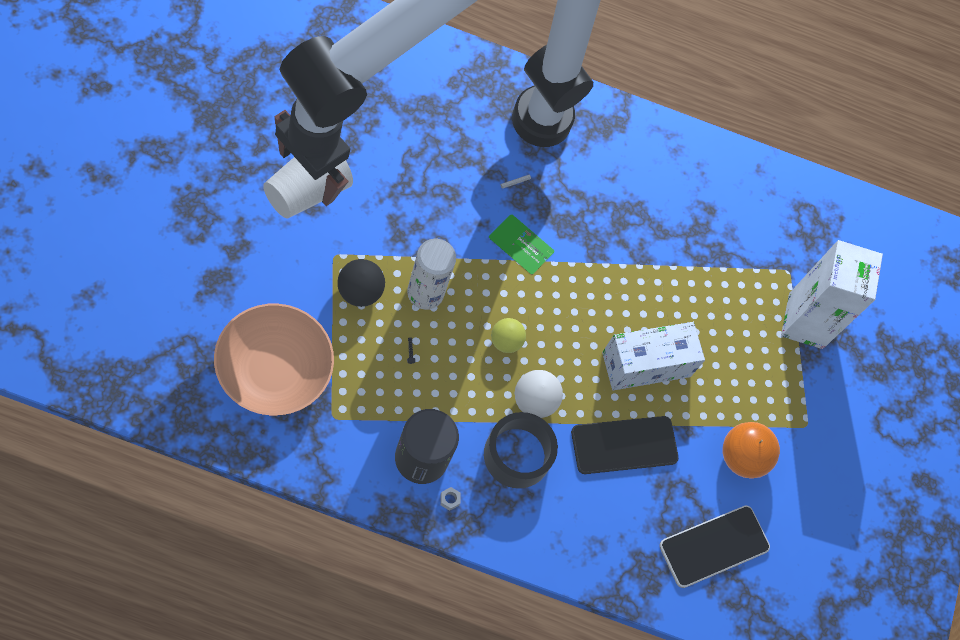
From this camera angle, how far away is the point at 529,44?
3.225m

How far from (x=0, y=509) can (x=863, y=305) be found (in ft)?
5.328

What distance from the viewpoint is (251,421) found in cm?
195.0

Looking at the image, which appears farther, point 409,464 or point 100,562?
point 100,562

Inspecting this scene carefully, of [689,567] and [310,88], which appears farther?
[689,567]

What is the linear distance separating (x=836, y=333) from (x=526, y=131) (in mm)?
541

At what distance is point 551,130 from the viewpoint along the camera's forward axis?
7.047 ft

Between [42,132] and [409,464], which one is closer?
[409,464]

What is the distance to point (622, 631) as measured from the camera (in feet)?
9.083

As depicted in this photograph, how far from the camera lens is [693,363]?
2.009 meters

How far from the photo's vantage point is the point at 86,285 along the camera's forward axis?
198.5cm

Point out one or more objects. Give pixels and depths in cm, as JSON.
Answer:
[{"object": "can", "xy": [426, 446], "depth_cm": 186.0}]

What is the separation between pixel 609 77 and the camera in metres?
3.225

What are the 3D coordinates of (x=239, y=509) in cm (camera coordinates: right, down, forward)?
(-45.8, 36.1, 274.2)

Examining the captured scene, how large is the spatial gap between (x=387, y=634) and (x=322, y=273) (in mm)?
927

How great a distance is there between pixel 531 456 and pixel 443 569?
83.2cm

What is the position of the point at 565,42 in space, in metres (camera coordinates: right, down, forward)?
(0.115, -0.372, 1.929)

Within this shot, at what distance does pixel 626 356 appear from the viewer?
199.1 cm
